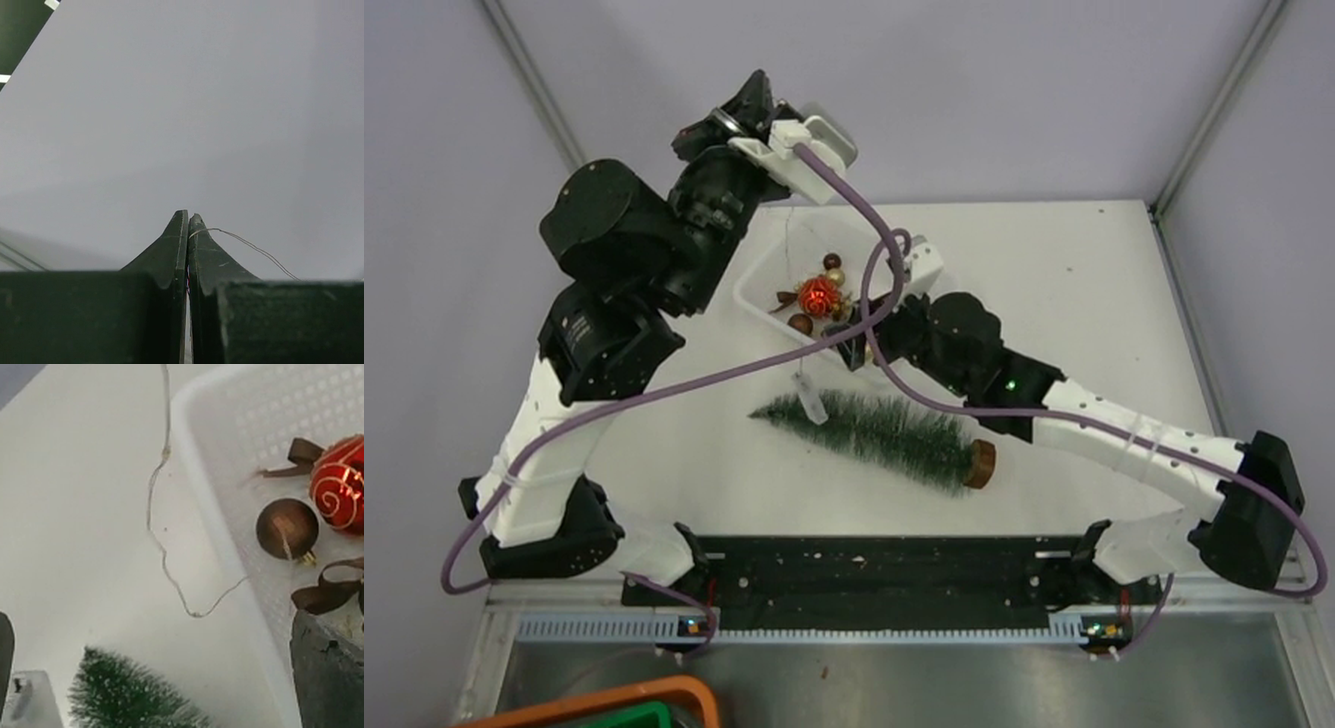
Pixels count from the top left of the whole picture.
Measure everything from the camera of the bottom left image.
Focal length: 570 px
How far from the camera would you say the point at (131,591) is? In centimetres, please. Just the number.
49.0
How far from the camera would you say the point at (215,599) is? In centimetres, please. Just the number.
46.5
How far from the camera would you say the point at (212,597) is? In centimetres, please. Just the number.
46.7
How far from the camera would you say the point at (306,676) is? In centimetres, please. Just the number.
13.5
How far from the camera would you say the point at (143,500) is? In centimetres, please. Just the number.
53.7
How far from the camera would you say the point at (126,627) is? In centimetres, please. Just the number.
47.4
